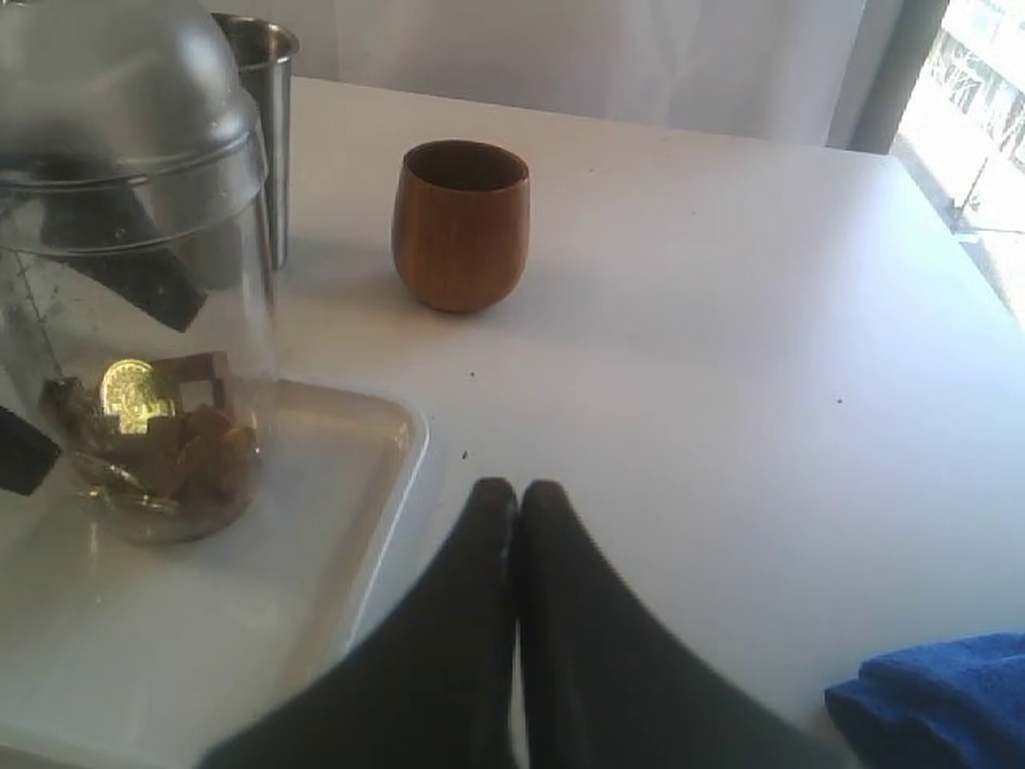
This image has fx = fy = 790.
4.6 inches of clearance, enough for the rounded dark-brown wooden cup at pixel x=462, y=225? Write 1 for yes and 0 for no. 1
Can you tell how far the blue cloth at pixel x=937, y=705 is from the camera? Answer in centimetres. 24.0 centimetres.
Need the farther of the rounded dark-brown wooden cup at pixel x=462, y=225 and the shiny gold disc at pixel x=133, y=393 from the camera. The rounded dark-brown wooden cup.
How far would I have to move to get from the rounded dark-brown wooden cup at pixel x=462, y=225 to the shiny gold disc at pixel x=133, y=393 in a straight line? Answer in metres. 0.183 metres.
